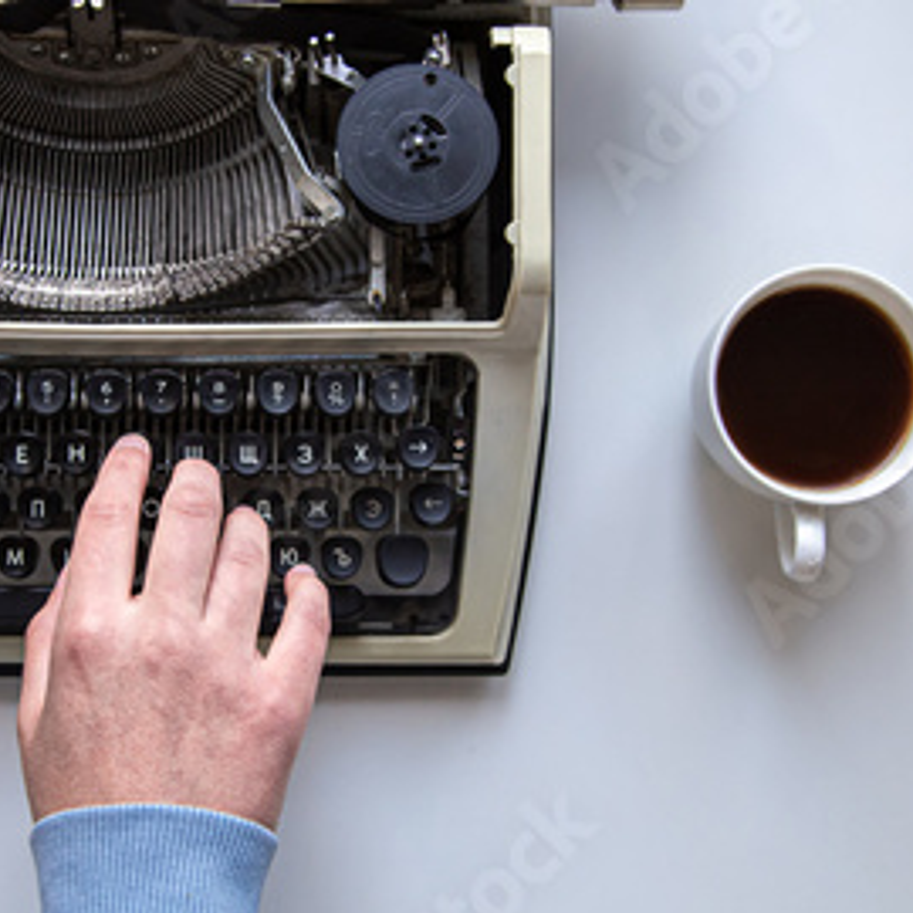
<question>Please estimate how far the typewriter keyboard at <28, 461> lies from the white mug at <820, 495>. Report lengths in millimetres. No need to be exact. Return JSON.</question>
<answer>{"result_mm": 260}</answer>
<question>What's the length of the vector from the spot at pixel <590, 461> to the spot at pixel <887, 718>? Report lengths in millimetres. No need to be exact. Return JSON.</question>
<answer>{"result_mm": 141}</answer>
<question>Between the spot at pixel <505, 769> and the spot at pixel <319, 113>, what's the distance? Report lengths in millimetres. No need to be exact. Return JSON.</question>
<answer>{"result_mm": 239}</answer>
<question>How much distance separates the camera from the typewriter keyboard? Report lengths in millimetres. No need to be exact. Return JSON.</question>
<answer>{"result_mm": 606}</answer>
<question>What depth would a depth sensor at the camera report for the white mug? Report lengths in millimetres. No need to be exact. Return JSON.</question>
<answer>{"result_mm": 618}</answer>
